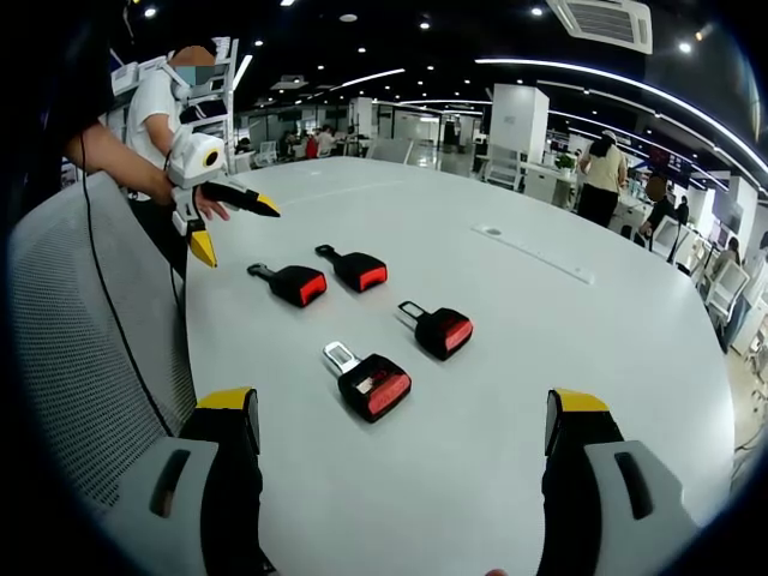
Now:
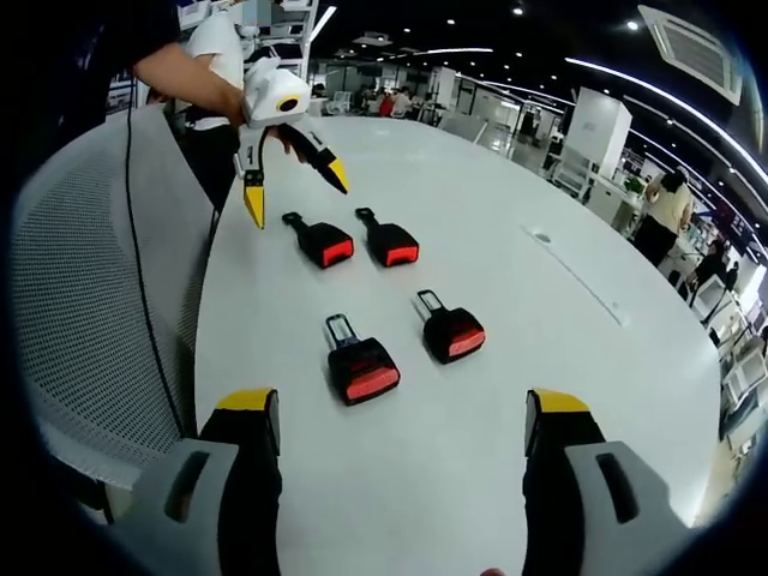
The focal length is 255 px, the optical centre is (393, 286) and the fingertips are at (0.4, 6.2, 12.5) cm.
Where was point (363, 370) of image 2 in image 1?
[375, 384]
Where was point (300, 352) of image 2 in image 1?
[308, 385]
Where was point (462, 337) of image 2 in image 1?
[452, 331]
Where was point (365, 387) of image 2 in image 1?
[384, 398]
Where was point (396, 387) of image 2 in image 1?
[410, 391]
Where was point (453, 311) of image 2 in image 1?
[435, 313]
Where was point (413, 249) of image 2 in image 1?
[381, 269]
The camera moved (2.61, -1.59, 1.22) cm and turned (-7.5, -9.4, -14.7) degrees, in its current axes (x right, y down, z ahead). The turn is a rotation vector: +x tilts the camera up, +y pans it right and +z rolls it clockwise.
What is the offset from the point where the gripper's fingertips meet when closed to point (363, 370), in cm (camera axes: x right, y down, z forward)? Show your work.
Same point in image 1: (375, 384)
Lens distortion: small
Without the rotation = (375, 384) rotated by (7.5, 9.4, 14.7) degrees = (397, 345)
Disparity in x = 397 - 363 = 34 px
Pixels from centre = 397 - 393 = 4 px
Depth = (focal length · move right - pixels from centre · move ahead) / disparity = (255 · 2.61 - 4 · 1.22) / 34 = (665.55 - 4.88) / 34 = 660.67 / 34 = 19.4 cm
Right of the camera ≈ -2.4 cm
Down from the camera ≈ 6.7 cm
From the fingertips = (right, down, depth) - fingertips = (-2.4, 6.7, 19.4) - (0.4, 6.2, 12.5) = (-2.8, 0.5, 6.9) cm
Would the fingertips close on that exact spot? no
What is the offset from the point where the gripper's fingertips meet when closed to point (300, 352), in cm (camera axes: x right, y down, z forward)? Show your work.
Same point in image 1: (308, 385)
Lens distortion: too large to triangulate
Depth by eye ≈ 22.1 cm
Right of the camera ≈ -8.7 cm
Down from the camera ≈ 6.2 cm
From the fingertips = (right, down, depth) - fingertips = (-8.7, 6.2, 22.1) - (0.4, 6.2, 12.5) = (-9.1, 0.0, 9.6) cm
Would the fingertips close on that exact spot? no
